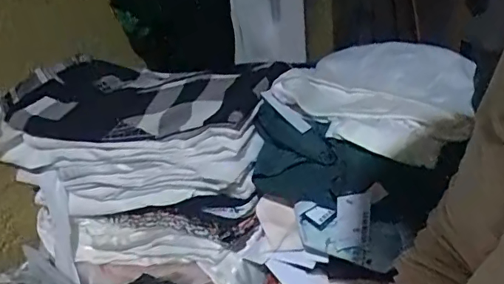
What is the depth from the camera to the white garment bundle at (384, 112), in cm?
65.4
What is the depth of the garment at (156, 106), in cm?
68.6
